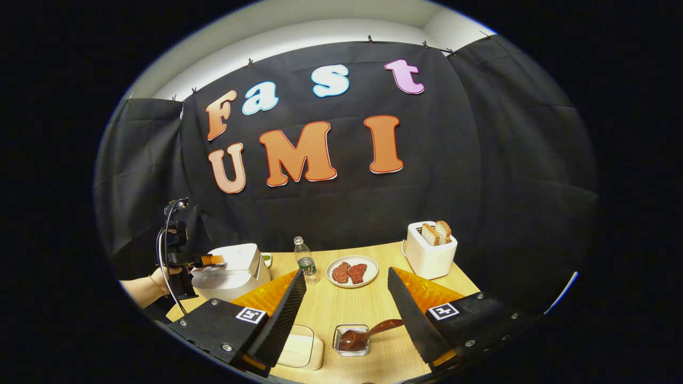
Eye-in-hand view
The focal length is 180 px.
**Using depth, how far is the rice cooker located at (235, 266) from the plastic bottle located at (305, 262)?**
roughly 228 millimeters

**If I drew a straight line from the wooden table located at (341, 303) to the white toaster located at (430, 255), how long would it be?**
roughly 304 millimeters

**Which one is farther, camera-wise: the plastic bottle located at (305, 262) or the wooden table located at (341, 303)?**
The plastic bottle is deeper.

